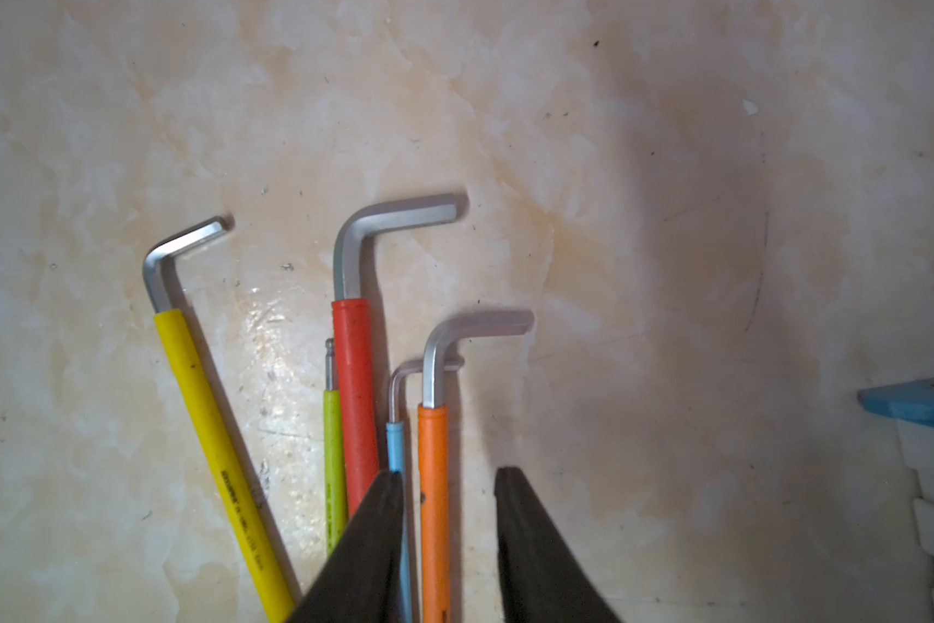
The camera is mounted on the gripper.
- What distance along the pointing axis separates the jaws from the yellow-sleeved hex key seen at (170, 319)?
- 0.061 metres
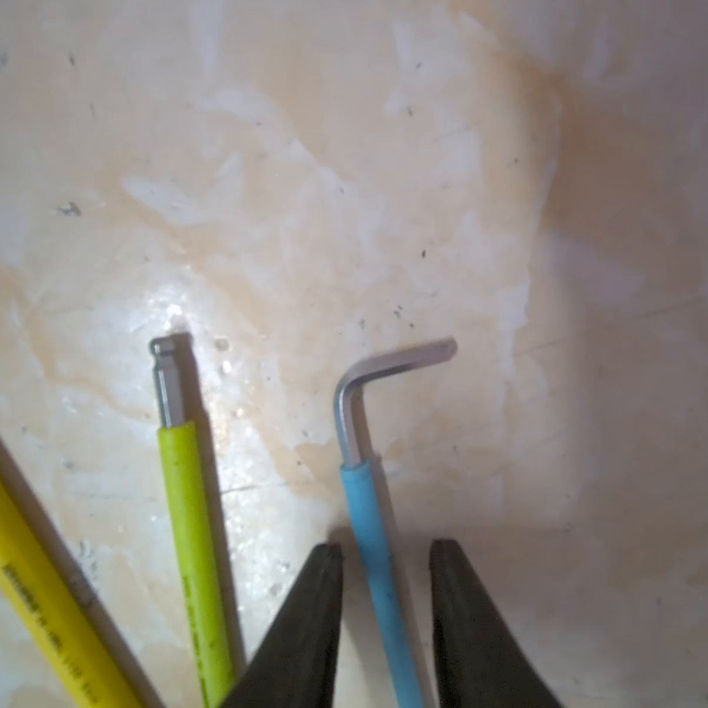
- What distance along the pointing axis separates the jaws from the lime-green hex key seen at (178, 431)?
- 0.008 metres
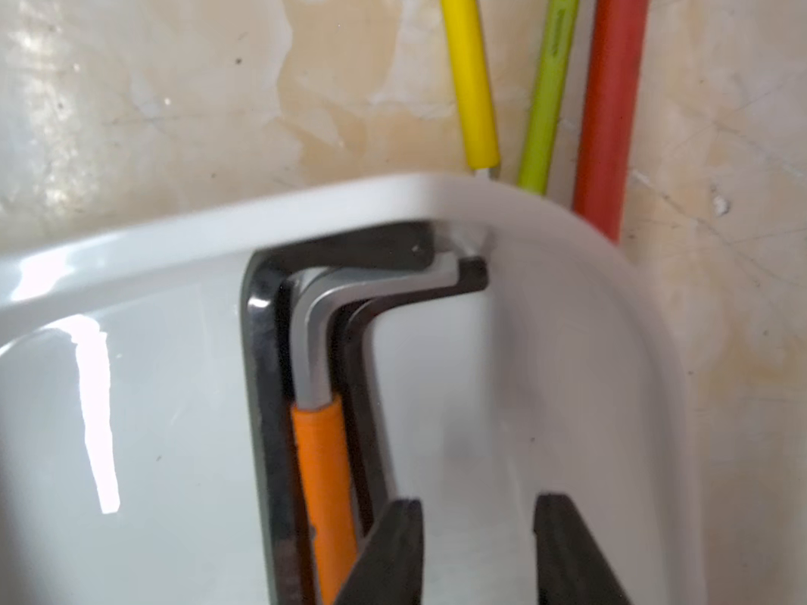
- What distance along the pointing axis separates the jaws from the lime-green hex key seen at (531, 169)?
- 0.074 metres
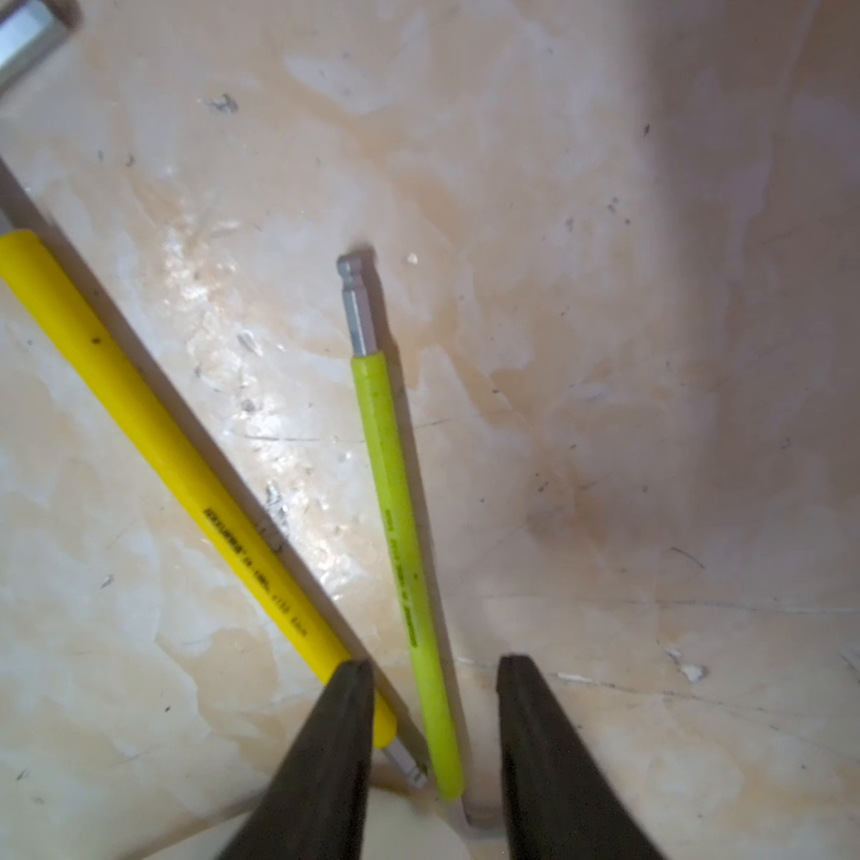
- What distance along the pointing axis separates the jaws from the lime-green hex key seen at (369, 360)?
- 0.034 metres
